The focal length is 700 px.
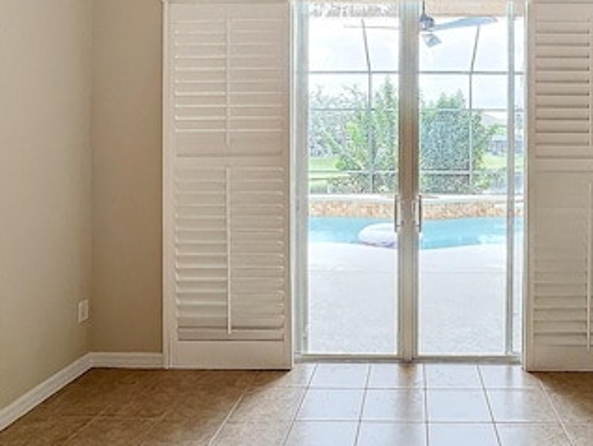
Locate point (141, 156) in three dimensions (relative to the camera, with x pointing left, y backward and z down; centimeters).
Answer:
(92, -442, -41)

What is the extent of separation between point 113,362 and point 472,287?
7.33 feet

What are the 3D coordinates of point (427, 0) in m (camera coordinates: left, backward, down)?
(-0.78, -4.01, -1.32)

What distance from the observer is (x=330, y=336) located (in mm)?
4525

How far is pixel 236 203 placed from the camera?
14.1ft

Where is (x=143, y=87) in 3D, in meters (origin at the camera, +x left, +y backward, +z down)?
(0.91, -4.37, -0.83)

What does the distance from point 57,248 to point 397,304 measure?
198 cm

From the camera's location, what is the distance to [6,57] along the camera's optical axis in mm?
3547

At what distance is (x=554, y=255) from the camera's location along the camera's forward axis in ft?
13.2

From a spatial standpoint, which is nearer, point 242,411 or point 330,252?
point 242,411

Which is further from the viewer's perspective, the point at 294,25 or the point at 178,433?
the point at 294,25

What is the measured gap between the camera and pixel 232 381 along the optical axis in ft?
13.9

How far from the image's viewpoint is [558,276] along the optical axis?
401 centimetres

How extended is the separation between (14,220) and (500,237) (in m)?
2.67

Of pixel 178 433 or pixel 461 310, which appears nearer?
pixel 178 433

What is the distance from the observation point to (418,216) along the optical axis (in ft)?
14.0

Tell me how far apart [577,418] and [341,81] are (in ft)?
7.65

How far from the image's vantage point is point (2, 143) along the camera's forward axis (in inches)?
140

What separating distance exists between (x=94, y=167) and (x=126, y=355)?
3.77 ft

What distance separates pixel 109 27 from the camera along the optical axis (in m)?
4.36

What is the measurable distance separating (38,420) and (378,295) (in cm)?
195
